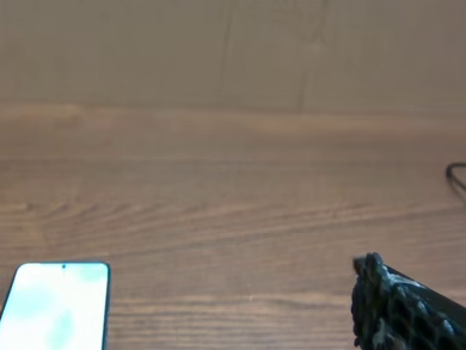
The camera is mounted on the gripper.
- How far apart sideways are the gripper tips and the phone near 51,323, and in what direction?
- left: 8.8 centimetres
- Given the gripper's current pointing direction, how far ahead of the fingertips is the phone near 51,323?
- approx. 11.8 centimetres
